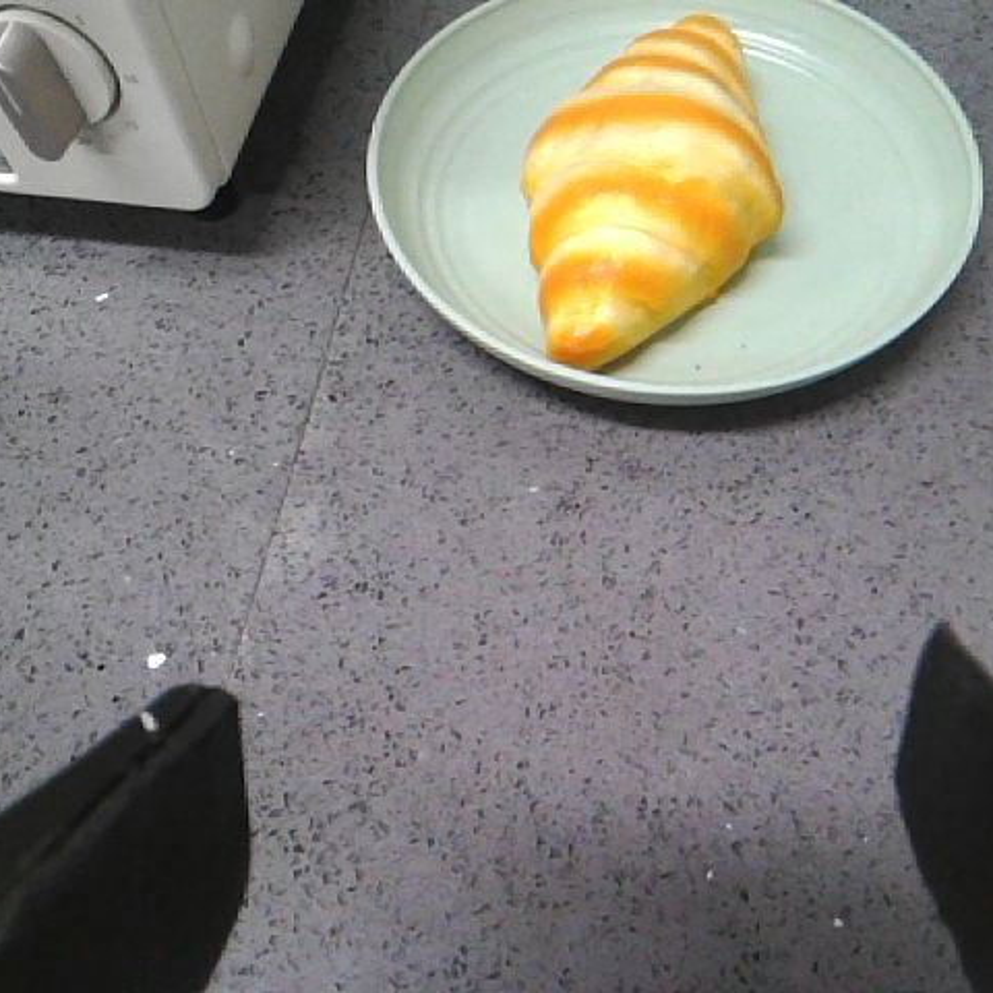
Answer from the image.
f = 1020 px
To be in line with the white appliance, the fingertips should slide 0.12 m left.
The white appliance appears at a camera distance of 0.28 m.
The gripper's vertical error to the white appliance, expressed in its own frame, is 0.07 m up.
